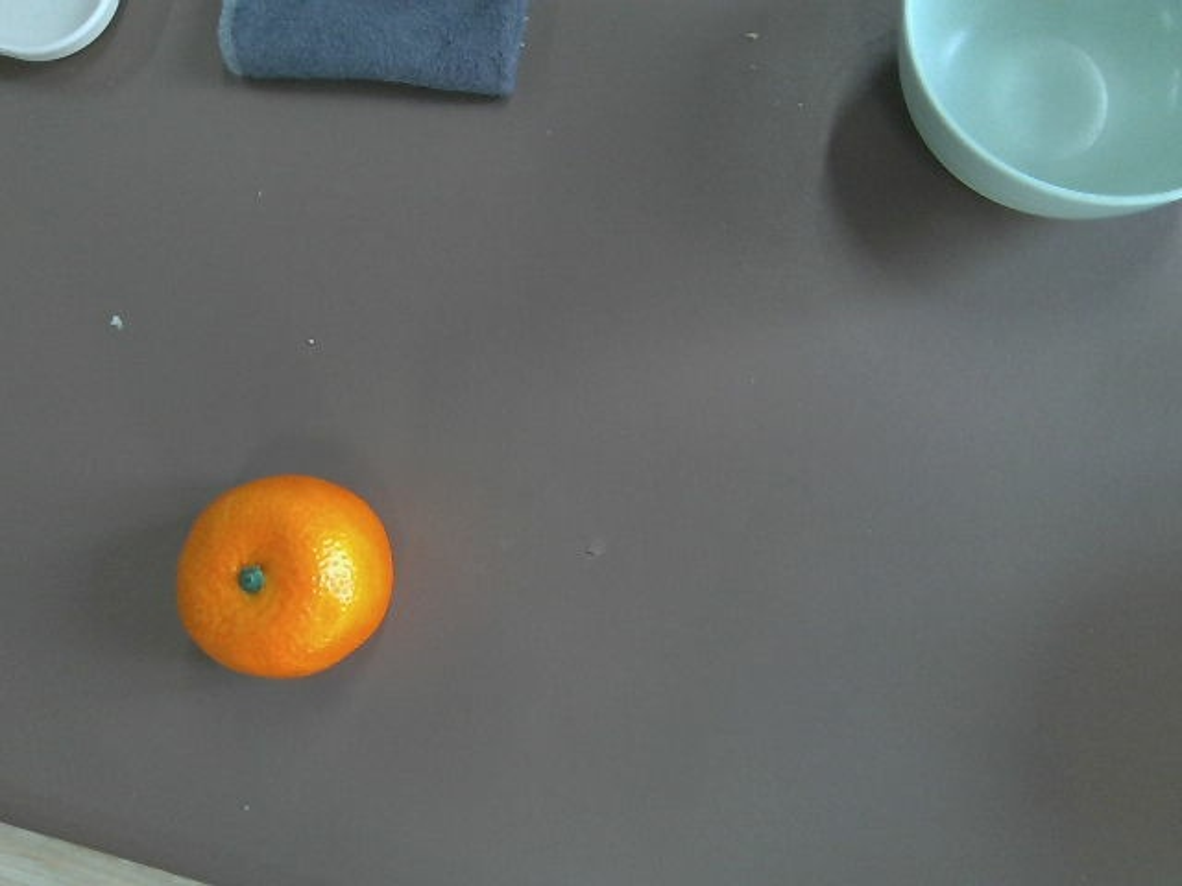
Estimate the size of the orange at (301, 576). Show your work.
Physical size ≈ 7.1 cm
Opposite edges: (178, 576), (394, 576)
Apparent size = 394 - 178 = 216 px
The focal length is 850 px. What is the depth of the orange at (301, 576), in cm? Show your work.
Depth = focal length · physical size / apparent size = 850 · 7.1 / 216 = 27.9 cm
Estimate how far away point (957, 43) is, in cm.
33.3
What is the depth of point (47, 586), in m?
0.341
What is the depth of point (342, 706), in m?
0.327
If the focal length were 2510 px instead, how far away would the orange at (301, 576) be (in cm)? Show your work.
Depth = focal length · physical size / apparent size = 2510 · 7.1 / 216 = 82.5 cm
